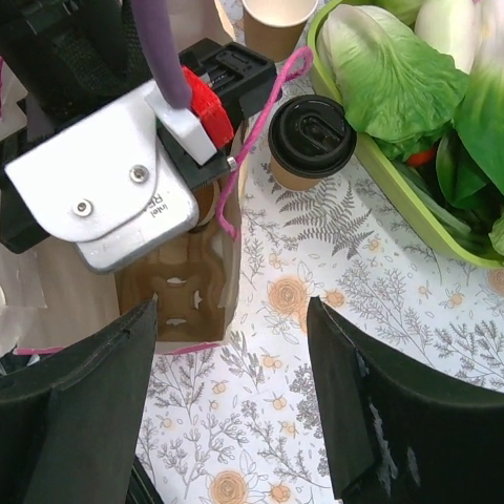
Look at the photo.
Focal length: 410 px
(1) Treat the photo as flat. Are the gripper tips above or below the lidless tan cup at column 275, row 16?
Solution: The gripper tips appear below the lidless tan cup at column 275, row 16 in the photo.
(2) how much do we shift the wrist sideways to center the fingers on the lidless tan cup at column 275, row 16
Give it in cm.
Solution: Probably 4.3 centimeters right.
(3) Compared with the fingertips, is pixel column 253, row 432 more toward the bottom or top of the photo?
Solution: Pixel column 253, row 432 is closer to the bottom edge than the fingertips.
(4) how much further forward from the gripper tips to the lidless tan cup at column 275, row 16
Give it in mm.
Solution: Still 411 millimeters.
